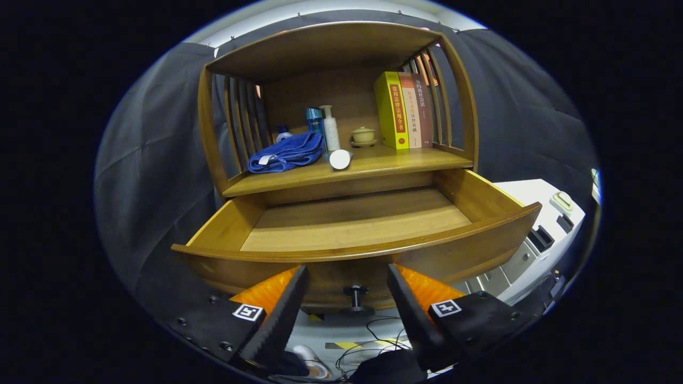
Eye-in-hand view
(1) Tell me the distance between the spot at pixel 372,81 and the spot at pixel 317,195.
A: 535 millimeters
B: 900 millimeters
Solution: A
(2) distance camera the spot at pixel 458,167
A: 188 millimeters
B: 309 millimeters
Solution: B
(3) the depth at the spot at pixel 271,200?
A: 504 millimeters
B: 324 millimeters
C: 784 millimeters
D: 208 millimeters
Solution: A
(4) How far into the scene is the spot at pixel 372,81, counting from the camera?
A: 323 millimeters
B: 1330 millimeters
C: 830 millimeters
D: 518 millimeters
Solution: D
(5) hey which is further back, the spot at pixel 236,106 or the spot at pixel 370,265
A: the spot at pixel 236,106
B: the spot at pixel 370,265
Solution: A
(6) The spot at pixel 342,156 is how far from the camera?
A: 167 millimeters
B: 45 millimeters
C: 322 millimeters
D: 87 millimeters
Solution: C
